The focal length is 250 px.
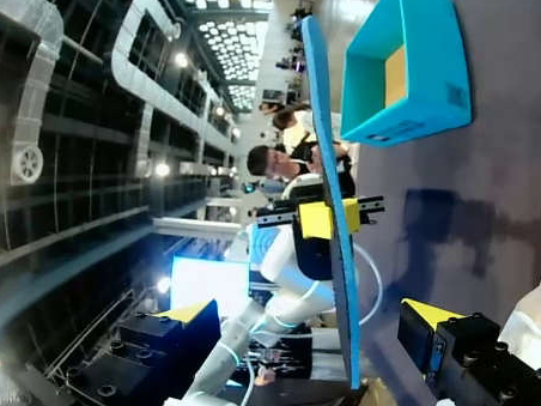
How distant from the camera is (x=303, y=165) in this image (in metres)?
1.629

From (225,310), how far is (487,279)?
1879 millimetres

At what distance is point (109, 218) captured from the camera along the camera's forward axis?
5474 mm

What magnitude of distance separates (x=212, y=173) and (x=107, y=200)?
3670mm

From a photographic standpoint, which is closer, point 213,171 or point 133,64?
point 133,64

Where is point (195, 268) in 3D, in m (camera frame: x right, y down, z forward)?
(-0.613, 0.517, 1.920)

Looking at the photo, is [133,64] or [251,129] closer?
[133,64]

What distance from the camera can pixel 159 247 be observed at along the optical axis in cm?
708.9

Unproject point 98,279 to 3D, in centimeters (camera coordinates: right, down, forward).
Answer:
(-422.5, 174.0, 483.8)

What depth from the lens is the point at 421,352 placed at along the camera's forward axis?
7.4 cm

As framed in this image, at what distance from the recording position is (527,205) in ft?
0.649

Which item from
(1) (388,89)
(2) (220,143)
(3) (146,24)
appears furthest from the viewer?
(2) (220,143)

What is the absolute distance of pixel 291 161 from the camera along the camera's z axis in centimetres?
160.2

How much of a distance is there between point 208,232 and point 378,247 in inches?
252.02

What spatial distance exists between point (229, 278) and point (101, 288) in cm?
507.7

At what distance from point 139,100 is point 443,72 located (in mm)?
7069

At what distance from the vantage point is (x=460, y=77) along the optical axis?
303mm

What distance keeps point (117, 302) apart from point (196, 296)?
5305mm

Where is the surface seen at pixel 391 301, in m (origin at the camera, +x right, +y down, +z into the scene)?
(0.303, 0.252, 0.552)

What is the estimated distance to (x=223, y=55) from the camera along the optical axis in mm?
7189

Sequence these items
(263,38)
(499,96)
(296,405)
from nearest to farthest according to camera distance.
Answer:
(499,96)
(296,405)
(263,38)

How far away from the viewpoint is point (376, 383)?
180.4 centimetres

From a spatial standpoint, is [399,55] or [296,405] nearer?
[399,55]
